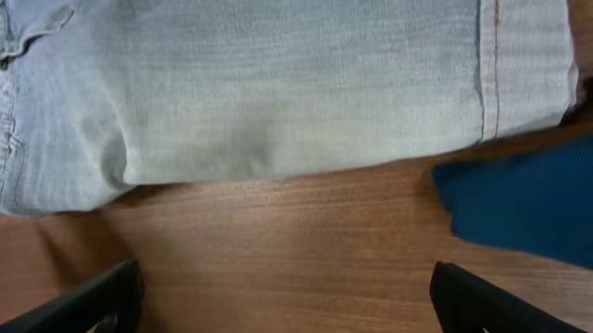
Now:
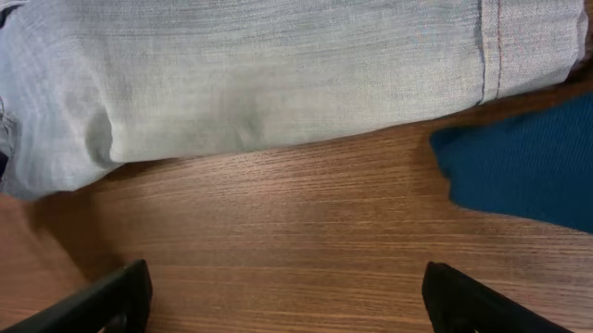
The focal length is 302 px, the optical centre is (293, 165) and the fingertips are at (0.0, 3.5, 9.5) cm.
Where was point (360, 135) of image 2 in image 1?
[366, 167]
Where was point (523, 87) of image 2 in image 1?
[519, 129]
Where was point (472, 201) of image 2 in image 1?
[473, 233]
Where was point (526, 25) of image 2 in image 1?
[521, 74]
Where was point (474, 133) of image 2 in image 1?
[475, 169]
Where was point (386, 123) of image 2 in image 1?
[390, 157]
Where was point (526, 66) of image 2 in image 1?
[522, 110]
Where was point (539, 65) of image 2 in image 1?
[534, 110]
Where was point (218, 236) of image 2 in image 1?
[223, 259]
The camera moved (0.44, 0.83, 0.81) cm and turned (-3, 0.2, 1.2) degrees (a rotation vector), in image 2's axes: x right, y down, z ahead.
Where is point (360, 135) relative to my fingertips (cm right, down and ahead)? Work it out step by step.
Match in image 1: (366, 167)
Lens distortion: small
Corrected for the turn = (366, 167) rotated by (3, -0.2, -1.2) degrees = (365, 150)
Parallax in y = 150 - 135 = 15 px
Pixels from centre = 150 - 165 = -15 px
Depth = (focal length · move down - pixels from centre · move ahead) / parallax = (302 · 0.83 - (-15) · 0.81) / 15 = (250.66 - (-12.15)) / 15 = 262.81 / 15 = 17.5 cm
Right of the camera = (x - centre x) · depth / focal length = (360 - 293) · 17.5 / 302 = 3.9 cm
Down from the camera = (y - centre y) · depth / focal length = (135 - 165) · 17.5 / 302 = -1.7 cm
Offset = (right, down, depth) - fingertips = (3.9, -1.7, 17.5) - (0.0, 3.5, 9.5) = (3.9, -5.2, 8.0) cm
Would closing now pinch that exact spot? no
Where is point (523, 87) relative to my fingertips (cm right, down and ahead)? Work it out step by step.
Match in image 1: (519, 129)
Lens distortion: small
Corrected for the turn = (519, 129) rotated by (3, -0.2, -1.2) degrees = (518, 108)
Parallax in y = 108 - 87 = 21 px
Pixels from centre = 108 - 165 = -57 px
Depth = (focal length · move down - pixels from centre · move ahead) / parallax = (302 · 0.83 - (-57) · 0.81) / 21 = (250.66 - (-46.17)) / 21 = 296.83 / 21 = 14.1 cm
Right of the camera ≈ 10.9 cm
Down from the camera ≈ -3.7 cm
Offset = (right, down, depth) - fingertips = (10.9, -3.7, 14.1) - (0.0, 3.5, 9.5) = (10.9, -7.2, 4.6) cm
Would closing now pinch that exact spot? no
